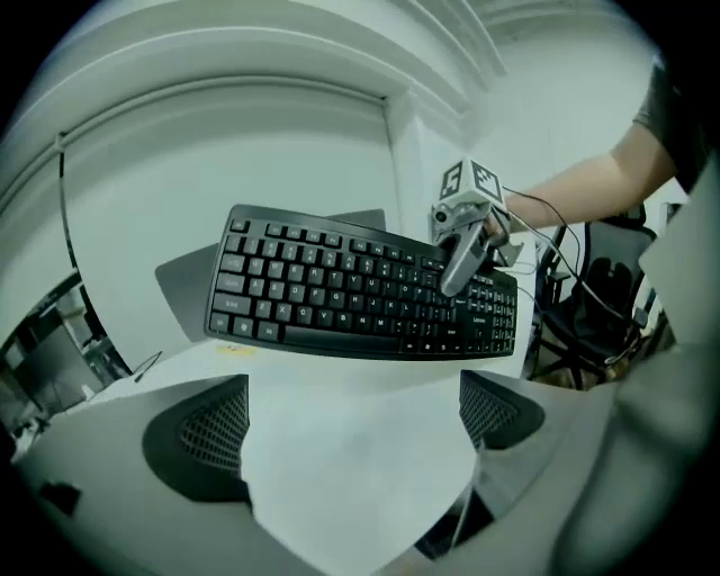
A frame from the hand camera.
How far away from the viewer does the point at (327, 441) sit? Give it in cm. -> ~17.4 cm
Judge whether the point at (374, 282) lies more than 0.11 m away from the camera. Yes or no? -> yes
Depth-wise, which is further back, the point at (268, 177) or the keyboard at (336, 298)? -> the point at (268, 177)
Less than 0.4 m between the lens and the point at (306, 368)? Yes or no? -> yes
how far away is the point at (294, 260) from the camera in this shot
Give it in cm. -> ~14.8 cm
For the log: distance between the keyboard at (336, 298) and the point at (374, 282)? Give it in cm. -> ~3.9 cm
